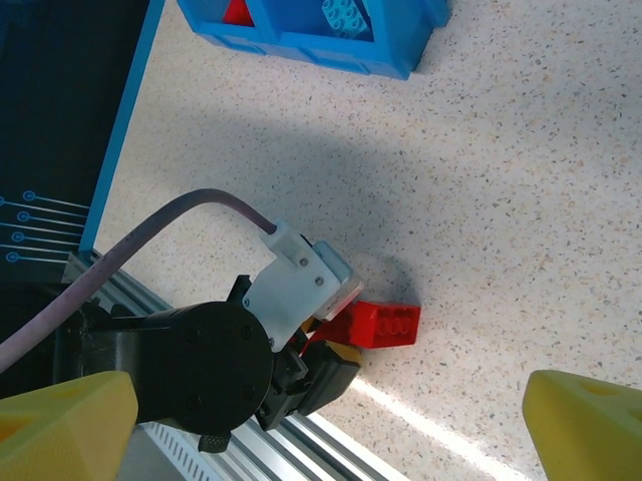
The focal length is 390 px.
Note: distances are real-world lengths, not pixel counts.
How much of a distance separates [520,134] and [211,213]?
360 millimetres

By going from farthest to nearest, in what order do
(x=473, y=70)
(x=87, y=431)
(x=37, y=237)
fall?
(x=37, y=237)
(x=473, y=70)
(x=87, y=431)

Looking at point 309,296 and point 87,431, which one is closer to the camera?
point 87,431

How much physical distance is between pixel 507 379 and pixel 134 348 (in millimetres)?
249

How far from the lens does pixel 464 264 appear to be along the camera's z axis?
1.014 feet

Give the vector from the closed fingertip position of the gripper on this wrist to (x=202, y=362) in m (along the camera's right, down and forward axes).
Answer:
(-0.053, 0.016, 0.074)

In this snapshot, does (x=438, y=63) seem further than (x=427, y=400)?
Yes

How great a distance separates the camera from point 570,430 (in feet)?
0.254

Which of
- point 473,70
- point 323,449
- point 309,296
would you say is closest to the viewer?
point 309,296

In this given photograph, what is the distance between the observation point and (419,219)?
336mm

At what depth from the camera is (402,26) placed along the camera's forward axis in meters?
0.311

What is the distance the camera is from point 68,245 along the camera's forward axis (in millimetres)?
728

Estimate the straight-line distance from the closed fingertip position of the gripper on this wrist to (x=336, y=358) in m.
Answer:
0.202

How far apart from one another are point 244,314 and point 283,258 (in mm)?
84

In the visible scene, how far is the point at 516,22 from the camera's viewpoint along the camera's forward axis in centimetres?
31.1

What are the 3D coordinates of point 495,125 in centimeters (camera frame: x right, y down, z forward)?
(13.7, -9.4, 31.0)

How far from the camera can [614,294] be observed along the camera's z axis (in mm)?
251

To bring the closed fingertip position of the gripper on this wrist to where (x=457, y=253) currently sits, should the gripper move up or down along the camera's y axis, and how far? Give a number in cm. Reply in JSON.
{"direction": "up", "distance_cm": 2.8}

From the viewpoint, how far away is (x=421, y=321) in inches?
12.71

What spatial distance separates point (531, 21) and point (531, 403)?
32.2 centimetres

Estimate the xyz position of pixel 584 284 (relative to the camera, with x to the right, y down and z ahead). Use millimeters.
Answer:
(176, 27, 261)

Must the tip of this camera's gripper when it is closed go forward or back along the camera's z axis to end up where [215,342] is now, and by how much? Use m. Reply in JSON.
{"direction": "forward", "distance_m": 0.080}

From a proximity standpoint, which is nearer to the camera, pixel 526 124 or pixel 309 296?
pixel 309 296

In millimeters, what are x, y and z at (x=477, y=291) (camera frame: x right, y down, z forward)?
(119, 36, 300)

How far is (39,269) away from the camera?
27.70 inches

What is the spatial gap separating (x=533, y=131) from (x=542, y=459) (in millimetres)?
268

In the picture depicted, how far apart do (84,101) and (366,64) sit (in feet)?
1.889
